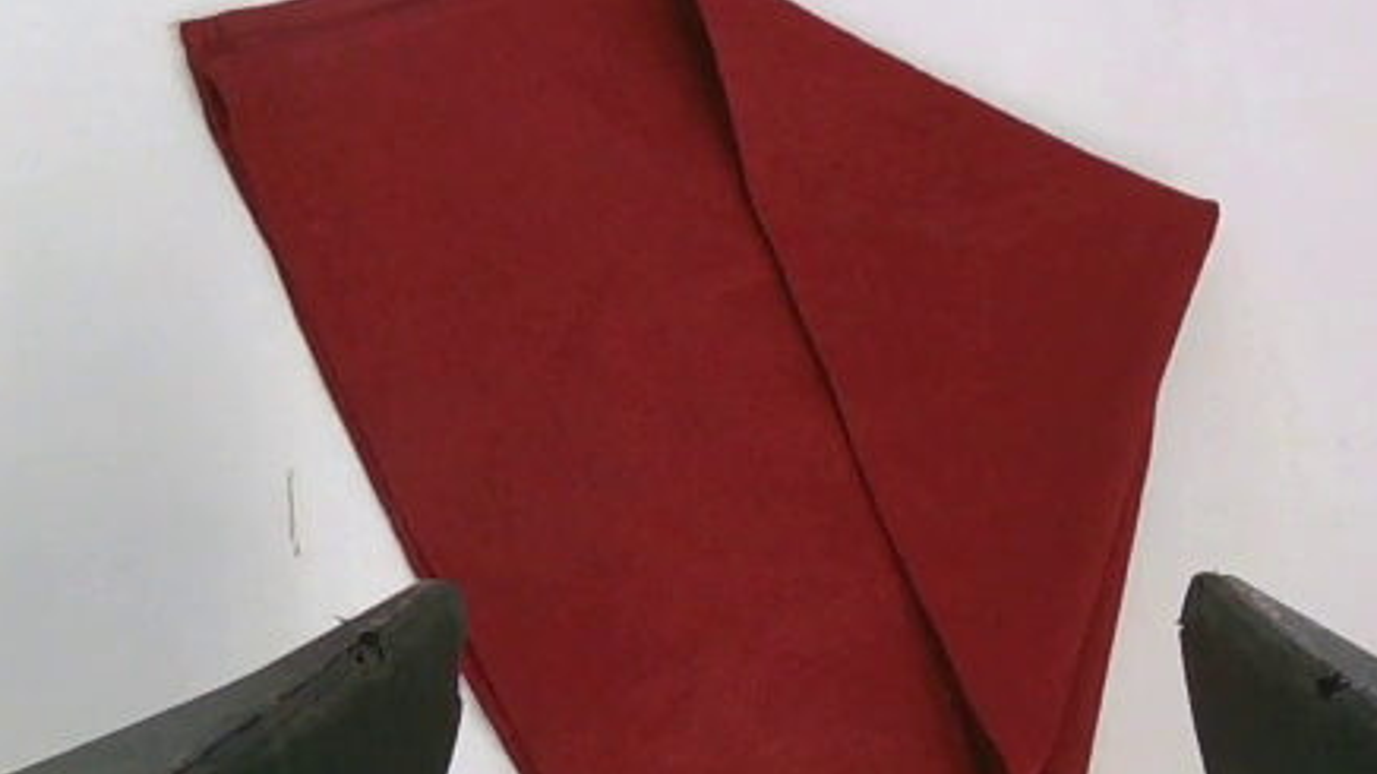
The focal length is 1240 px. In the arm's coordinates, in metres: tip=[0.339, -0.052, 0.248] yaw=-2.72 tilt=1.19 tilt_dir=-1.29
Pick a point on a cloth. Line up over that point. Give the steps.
Cloth: pixel (743, 355)
Going straight down, the gripper lands at: (556, 733)
Error right in the image ~ 0.054 m
Error up in the image ~ 0.126 m
Image right, in the arm's axes = (cos(yaw), sin(yaw)) = (cos(-2.72), sin(-2.72)) = (-0.912, -0.409)
Image up, in the arm's axes = (-sin(yaw), cos(yaw)) = (0.409, -0.912)
Move = error right * image right + error up * image up = 0.054 * (-0.912, -0.409) + 0.126 * (0.409, -0.912) = (0.002, -0.137) m
Target = tip + move = (0.339, -0.052) + (0.002, -0.137) = (0.341, -0.189) m
Length of the move = sqrt(0.002**2 + (-0.137)**2) = 0.137 m
Already lined up (within 0.02 m)? 0.137 >= 0.02, so no
